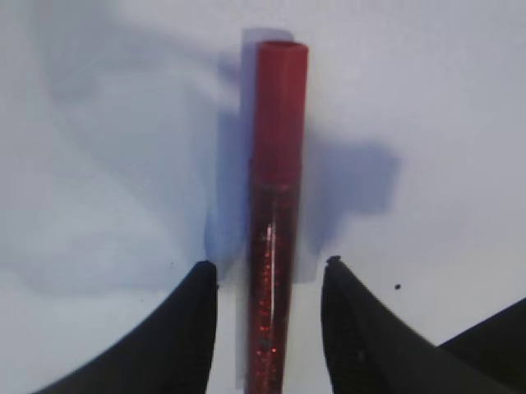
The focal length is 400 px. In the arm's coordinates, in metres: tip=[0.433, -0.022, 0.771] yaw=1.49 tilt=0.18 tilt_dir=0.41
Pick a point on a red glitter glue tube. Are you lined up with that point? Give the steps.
Red glitter glue tube: pixel (282, 59)
Where the gripper would land: (270, 289)
Offset right in the picture ≈ 0.002 m
Offset up in the picture ≈ 0.067 m
Picture right, in the arm's axes = (cos(yaw), sin(yaw)) = (cos(1.49), sin(1.49)) = (0.081, 0.997)
Picture up, in the arm's axes = (-sin(yaw), cos(yaw)) = (-0.997, 0.081)
Move = offset right * picture right + offset up * picture up = 0.002 * (0.081, 0.997) + 0.067 * (-0.997, 0.081) = (-0.067, 0.007) m
New position = tip + move = (0.433, -0.022) + (-0.067, 0.007) = (0.366, -0.015) m
Distance to move = sqrt((-0.067)^2 + 0.007^2) = 0.067 m
Lined up (within 0.02 m)? 0.067 >= 0.02, so no
